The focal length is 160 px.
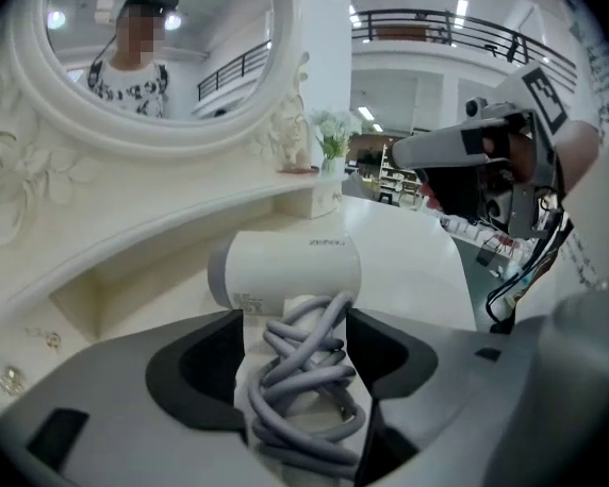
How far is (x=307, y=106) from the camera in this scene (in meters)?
0.370

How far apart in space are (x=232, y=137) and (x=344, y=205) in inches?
13.60

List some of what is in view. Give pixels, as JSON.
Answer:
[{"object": "cord", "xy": [305, 370]}]

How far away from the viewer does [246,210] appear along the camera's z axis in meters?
0.311

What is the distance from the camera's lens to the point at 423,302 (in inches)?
6.46

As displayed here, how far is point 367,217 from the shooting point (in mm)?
393

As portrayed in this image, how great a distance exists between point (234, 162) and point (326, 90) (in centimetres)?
49.1

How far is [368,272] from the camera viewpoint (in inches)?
8.31

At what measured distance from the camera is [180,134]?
0.155 meters

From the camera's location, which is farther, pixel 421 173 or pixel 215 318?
pixel 421 173

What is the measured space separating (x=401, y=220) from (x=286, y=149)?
35.0 cm

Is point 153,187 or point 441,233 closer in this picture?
point 153,187

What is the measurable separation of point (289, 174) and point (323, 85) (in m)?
0.411

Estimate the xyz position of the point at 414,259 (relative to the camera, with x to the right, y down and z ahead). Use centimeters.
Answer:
(18.2, 2.9, 23.9)

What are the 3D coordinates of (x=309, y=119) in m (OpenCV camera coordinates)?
(0.017, -0.353, 0.384)

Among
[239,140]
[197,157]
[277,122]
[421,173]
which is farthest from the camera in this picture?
[277,122]

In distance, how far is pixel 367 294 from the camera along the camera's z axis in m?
0.178

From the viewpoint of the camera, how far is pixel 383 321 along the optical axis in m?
0.064
